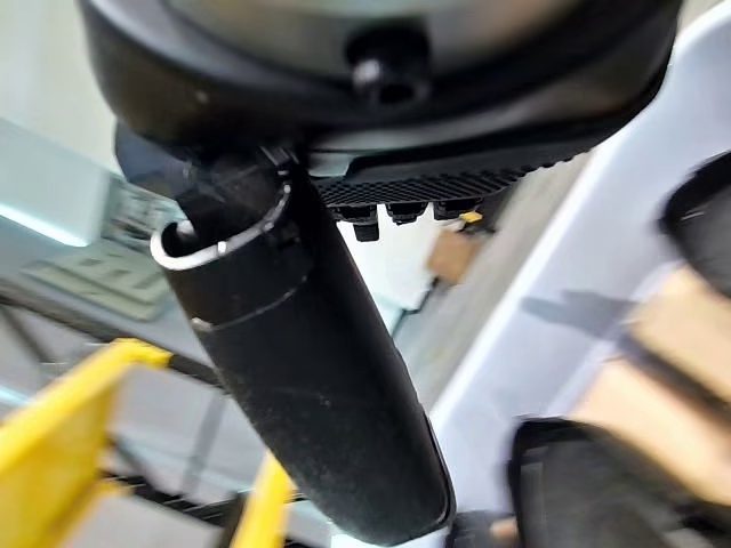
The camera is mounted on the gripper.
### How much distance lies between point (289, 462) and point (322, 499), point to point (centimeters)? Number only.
1.4

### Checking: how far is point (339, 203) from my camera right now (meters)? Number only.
0.092

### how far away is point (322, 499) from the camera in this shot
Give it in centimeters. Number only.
8.0

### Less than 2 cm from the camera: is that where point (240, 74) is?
no

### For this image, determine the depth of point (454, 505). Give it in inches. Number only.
4.0

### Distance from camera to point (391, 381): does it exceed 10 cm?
no

